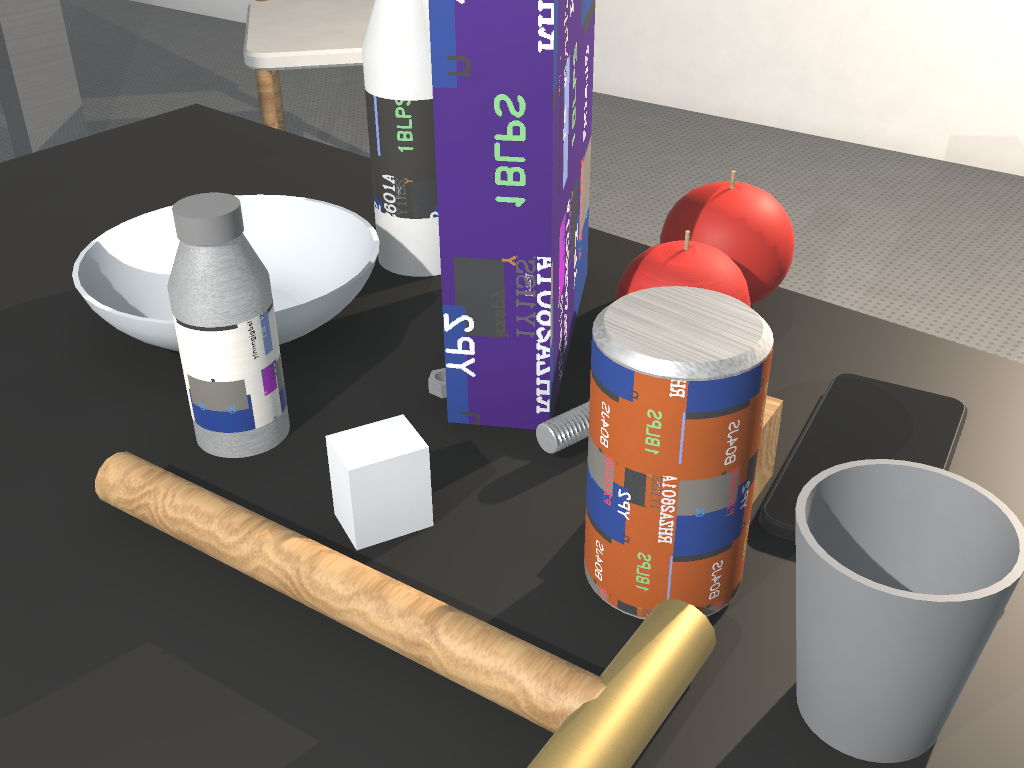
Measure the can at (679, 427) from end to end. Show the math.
Physical span ~ 12.1 cm
Edge pixels: (673, 599), (684, 287)
Apparent span = sqrt((684 - 673)**2 + (599 - 287)**2) = 312 px
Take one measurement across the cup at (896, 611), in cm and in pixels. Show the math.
Physical span ~ 6.5 cm
Edge pixels: (796, 611), (1003, 611)
Apparent span = 1003 - 796 = 207 px
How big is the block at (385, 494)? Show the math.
Physical span ~ 5.1 cm
Edge pixels: (366, 425), (397, 536)
Apparent span = sqrt((397 - 366)**2 + (536 - 425)**2) = 115 px
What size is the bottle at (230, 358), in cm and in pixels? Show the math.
Physical span ~ 12.9 cm
Edge pixels: (203, 193), (247, 456)
Apparent span = sqrt((247 - 203)**2 + (456 - 193)**2) = 267 px
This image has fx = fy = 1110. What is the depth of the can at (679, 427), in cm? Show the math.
Distance from the camera = focal length * physical span / apparent span = 1110 * 12.1 / 312 = 43.0 cm
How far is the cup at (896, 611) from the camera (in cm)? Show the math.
Distance from the camera = focal length * physical span / apparent span = 1110 * 6.5 / 207 = 34.9 cm
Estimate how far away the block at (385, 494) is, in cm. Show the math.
Distance from the camera = focal length * physical span / apparent span = 1110 * 5.1 / 115 = 49.2 cm
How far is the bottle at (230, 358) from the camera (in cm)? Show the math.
Distance from the camera = focal length * physical span / apparent span = 1110 * 12.9 / 267 = 53.6 cm
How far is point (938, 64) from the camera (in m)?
2.61
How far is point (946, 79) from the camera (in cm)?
261.6
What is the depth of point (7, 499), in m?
0.52
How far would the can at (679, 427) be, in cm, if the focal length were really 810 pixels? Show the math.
Distance from the camera = focal length * physical span / apparent span = 810 * 12.1 / 312 = 31.4 cm
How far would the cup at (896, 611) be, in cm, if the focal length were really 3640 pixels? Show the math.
Distance from the camera = focal length * physical span / apparent span = 3640 * 6.5 / 207 = 114.3 cm
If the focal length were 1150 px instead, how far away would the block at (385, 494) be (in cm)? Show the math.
Distance from the camera = focal length * physical span / apparent span = 1150 * 5.1 / 115 = 51.0 cm
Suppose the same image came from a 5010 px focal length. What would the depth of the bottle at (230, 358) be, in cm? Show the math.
Distance from the camera = focal length * physical span / apparent span = 5010 * 12.9 / 267 = 242.1 cm
